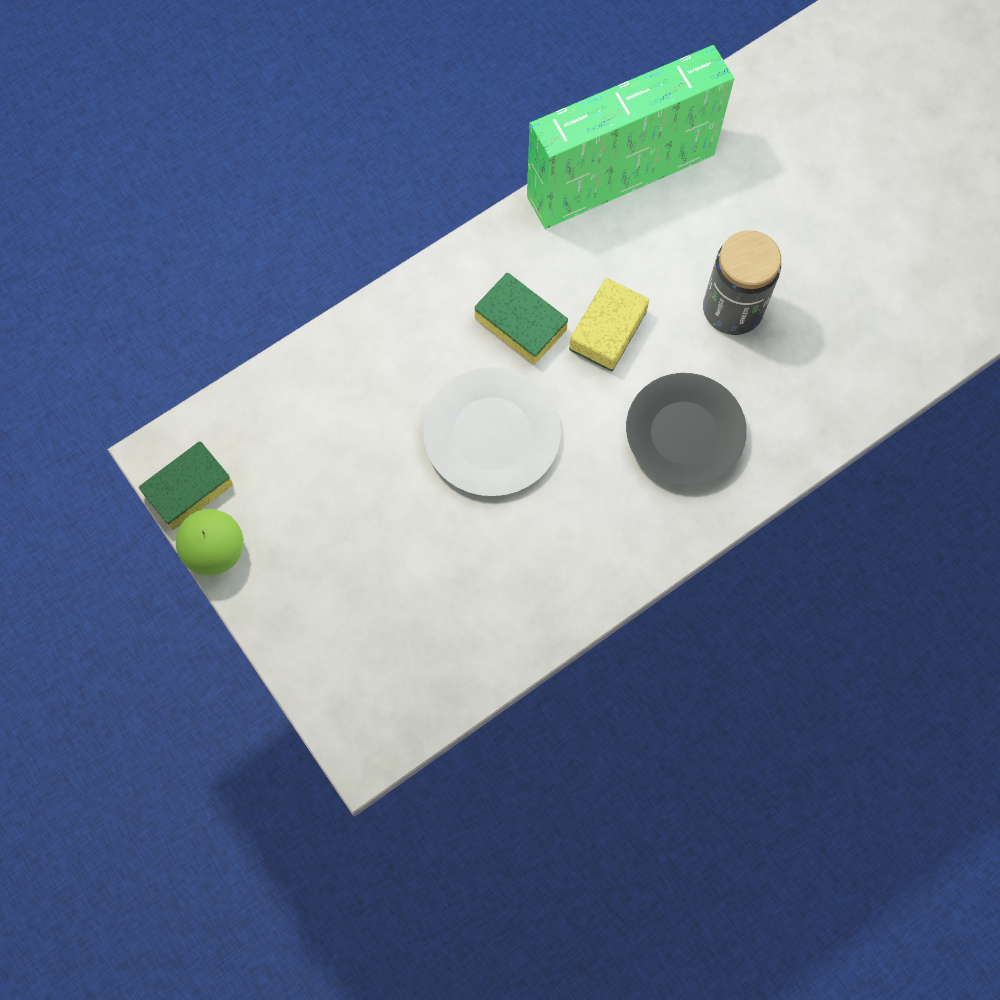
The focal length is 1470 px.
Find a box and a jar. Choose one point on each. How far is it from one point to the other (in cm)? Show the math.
Box: pixel (627, 136), depth ≈ 187.2 cm
Jar: pixel (742, 282), depth ≈ 181.6 cm
Offset in the image plane ≈ 23.8 cm
Depth offset = 187.2 − 181.6 = 5.6 cm
Straight-line distance = √(offset in the image plane² + depth offset²) = √(23.8² + 5.6²) = 24.4 cm
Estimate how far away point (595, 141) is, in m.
1.845
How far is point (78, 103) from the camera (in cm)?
306.1
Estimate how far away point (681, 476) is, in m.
1.877
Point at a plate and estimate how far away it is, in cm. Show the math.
Location: (686, 429)
Opposite edges: (626, 429), (746, 429)
Span in pixels = 746 − 626 = 120 px
Physical span ≈ 15.5 cm
Depth = focal length × physical span / span in pixels = 1470 × 15.5 / 120 = 189.9 cm
